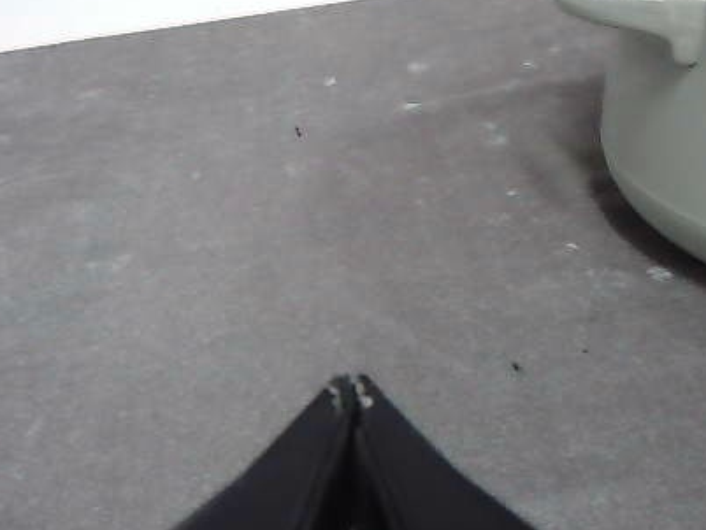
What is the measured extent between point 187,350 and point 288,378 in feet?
0.17

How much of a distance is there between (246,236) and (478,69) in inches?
9.71

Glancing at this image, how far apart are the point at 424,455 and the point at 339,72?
0.53 metres

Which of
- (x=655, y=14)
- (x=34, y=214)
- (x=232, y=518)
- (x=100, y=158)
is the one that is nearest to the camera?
(x=232, y=518)

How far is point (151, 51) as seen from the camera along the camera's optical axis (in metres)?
0.70

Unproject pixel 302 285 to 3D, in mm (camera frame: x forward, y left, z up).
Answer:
(381, 24, -10)

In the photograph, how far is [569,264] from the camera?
1.208 feet

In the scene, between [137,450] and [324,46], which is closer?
[137,450]

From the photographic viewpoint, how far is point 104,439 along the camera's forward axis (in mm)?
311

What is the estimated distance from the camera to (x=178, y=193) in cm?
47.4

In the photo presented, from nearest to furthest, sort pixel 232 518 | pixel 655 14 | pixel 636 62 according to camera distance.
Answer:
pixel 232 518, pixel 655 14, pixel 636 62

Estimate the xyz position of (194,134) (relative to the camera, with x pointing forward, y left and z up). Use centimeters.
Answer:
(54.3, 10.9, 9.0)

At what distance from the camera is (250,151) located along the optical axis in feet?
1.67

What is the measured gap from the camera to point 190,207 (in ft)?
1.50

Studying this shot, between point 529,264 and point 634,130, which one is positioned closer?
point 634,130

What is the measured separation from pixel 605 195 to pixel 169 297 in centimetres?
22.7

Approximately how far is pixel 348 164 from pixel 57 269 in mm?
175

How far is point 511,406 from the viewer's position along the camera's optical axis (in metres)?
0.30

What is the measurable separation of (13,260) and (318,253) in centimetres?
16.9

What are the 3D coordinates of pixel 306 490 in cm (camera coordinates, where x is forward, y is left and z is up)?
(9.2, 0.5, -2.6)

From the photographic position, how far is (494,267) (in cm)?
37.4

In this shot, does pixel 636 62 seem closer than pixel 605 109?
Yes

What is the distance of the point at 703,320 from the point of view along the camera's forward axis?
1.066ft
